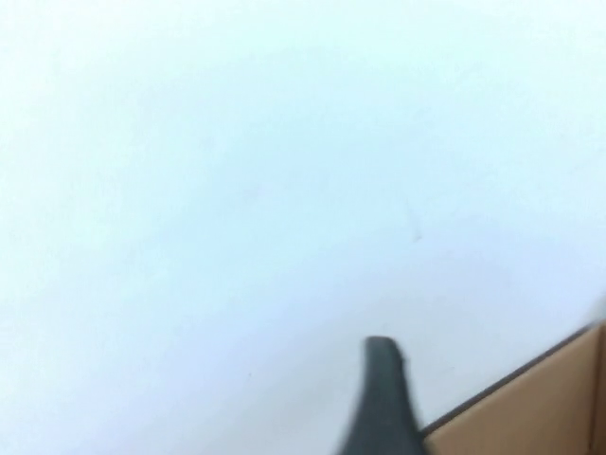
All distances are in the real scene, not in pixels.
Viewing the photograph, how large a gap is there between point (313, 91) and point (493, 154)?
0.124 metres

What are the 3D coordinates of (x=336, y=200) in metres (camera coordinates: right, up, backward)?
(0.019, 0.018, -0.287)

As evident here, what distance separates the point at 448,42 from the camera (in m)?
0.275

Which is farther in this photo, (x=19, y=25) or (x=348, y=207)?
(x=348, y=207)

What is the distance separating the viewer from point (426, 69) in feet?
0.906

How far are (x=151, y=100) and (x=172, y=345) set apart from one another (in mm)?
121

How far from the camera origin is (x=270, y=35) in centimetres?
23.4

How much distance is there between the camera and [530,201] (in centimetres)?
35.3

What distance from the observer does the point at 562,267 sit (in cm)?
39.7

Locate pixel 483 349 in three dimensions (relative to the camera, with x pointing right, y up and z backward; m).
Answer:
(0.128, -0.079, -0.399)

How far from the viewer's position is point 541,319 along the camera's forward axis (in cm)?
41.2

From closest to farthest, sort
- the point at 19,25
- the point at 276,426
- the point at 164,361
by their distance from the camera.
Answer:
the point at 19,25, the point at 164,361, the point at 276,426

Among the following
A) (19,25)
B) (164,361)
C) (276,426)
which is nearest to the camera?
(19,25)

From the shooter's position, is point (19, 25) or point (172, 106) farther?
point (172, 106)

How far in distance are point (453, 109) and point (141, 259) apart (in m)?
0.171

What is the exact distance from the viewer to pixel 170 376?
0.945ft

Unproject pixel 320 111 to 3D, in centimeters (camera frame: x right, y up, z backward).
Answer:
(1.0, 5.7, -26.0)

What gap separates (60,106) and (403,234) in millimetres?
187

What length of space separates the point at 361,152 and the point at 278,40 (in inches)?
2.78

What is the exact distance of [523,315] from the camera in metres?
0.401

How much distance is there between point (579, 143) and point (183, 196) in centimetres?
24.2

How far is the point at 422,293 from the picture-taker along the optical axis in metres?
0.347

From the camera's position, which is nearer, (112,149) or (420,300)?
(112,149)
